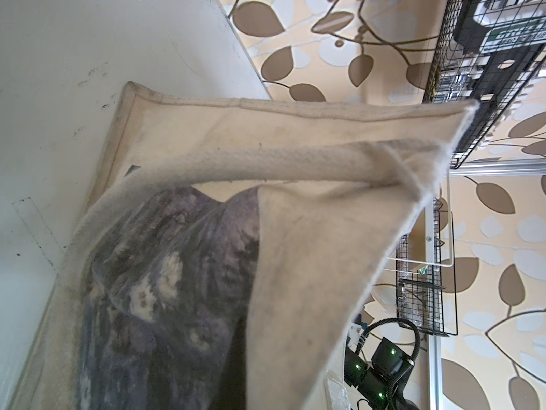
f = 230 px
[request] Is the camera closer to the surface at [512, 136] than to the surface at [297, 52]?
[reply] no
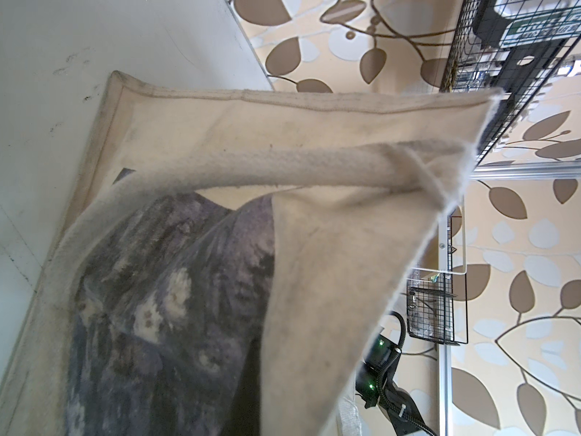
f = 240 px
[request] Is the camera closer to the surface at [496, 203] than to the surface at [455, 88]?
[reply] no
